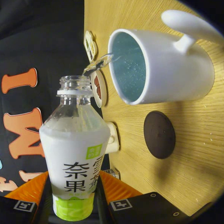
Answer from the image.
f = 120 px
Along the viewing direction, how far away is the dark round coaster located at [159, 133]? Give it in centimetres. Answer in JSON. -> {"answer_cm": 21.6}
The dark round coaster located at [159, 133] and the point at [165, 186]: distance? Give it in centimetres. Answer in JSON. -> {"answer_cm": 12.0}
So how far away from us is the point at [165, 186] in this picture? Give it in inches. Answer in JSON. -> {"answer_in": 7.1}
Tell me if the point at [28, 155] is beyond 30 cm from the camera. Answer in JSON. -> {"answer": true}
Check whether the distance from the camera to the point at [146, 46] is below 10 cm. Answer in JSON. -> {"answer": true}
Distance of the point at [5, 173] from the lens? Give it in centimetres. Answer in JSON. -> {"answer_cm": 55.7}
